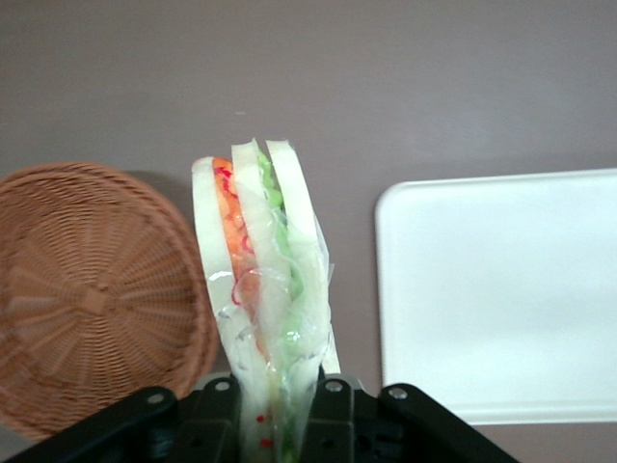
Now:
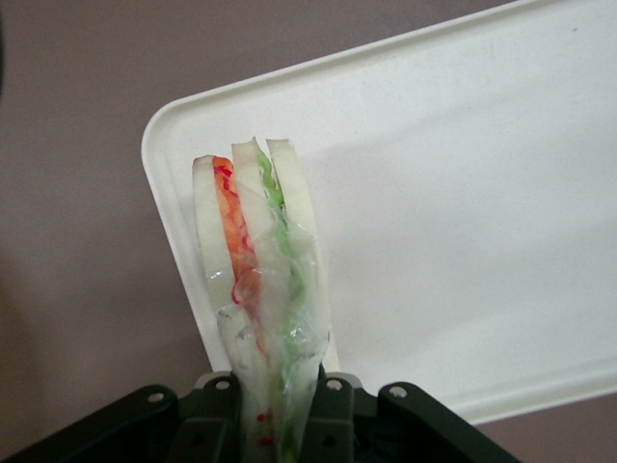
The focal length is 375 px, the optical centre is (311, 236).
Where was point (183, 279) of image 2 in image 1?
[377, 287]
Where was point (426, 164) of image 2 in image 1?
[545, 248]
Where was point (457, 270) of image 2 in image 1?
[550, 318]
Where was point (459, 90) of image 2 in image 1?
[575, 207]
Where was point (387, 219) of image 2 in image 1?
[513, 276]
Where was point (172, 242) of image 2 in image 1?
[377, 262]
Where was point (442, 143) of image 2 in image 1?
[558, 237]
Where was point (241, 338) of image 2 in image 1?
moved
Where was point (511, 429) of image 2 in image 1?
[565, 434]
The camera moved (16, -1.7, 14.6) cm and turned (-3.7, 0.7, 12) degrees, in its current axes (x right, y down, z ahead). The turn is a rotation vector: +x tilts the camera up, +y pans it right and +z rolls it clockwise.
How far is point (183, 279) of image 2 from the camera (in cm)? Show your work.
Same point in image 1: (377, 287)
Lens distortion: small
With the camera's turn undone = (377, 287) rotated by (3.7, -0.7, -12) degrees = (379, 248)
Shift in x = 379 - 183 = 196 px
Pixels from centre = 379 - 311 = 68 px
Depth = (focal length · move right - pixels from centre · move ahead) / shift = (375 · 16 - 68 · 14.6) / 196 = (6000 - 992.8) / 196 = 5007.2 / 196 = 25.5 cm
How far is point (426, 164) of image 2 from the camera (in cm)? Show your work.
Same point in image 1: (545, 248)
Lens distortion: small
With the camera's turn undone = (545, 248) rotated by (3.7, -0.7, -12) degrees = (535, 176)
Shift in x = 535 - 426 = 109 px
Pixels from centre = 535 - 311 = 224 px
Depth = (focal length · move right - pixels from centre · move ahead) / shift = (375 · 16 - 224 · 14.6) / 109 = (6000 - 3270.4) / 109 = 2729.6 / 109 = 25.0 cm
